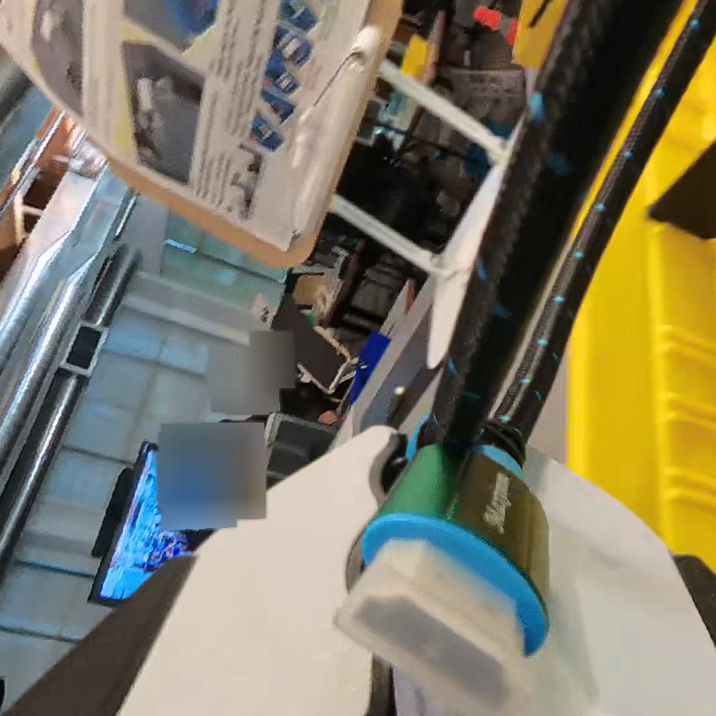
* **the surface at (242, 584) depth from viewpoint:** 9 cm
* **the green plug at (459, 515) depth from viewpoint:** 7 cm
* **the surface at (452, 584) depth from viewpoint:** 7 cm
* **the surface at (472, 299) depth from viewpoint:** 8 cm
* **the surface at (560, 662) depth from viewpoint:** 7 cm
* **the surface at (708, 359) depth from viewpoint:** 20 cm
